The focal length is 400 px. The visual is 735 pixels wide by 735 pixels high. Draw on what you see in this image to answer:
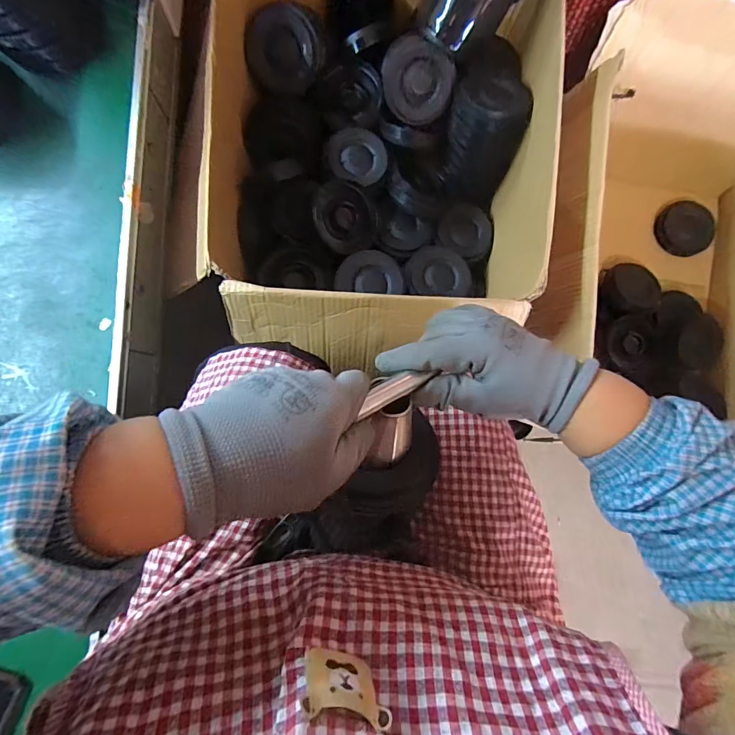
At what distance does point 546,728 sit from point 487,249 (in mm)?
718

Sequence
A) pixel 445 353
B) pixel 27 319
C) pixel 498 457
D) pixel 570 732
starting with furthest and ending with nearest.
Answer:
1. pixel 27 319
2. pixel 498 457
3. pixel 445 353
4. pixel 570 732

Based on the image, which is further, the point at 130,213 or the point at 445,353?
the point at 130,213

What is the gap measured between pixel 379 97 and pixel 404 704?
0.87m

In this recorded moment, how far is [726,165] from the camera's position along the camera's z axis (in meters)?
0.83

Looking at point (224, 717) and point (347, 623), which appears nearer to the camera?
point (224, 717)

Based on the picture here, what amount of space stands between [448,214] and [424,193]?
0.281 ft

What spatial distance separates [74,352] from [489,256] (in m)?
0.69

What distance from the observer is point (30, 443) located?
152 millimetres

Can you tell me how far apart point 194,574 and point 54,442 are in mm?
256

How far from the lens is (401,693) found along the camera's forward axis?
20.3 cm

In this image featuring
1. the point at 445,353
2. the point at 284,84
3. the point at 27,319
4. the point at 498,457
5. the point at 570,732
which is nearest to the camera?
the point at 570,732

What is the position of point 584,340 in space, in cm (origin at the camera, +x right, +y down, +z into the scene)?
(31.3, -3.9, 57.5)

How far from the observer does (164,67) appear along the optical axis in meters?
0.62

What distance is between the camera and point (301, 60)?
682 mm

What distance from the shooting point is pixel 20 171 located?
18.96 inches

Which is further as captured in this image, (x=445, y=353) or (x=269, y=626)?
(x=445, y=353)

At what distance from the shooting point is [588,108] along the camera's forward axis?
24.52 inches

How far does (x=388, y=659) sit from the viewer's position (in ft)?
0.71

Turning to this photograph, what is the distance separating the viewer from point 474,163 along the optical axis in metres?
0.73

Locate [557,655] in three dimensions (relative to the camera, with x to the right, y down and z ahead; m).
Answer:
(0.104, 0.158, 0.218)

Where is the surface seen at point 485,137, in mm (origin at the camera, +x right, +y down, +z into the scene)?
(205, -399, 691)

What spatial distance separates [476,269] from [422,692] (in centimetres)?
70.4
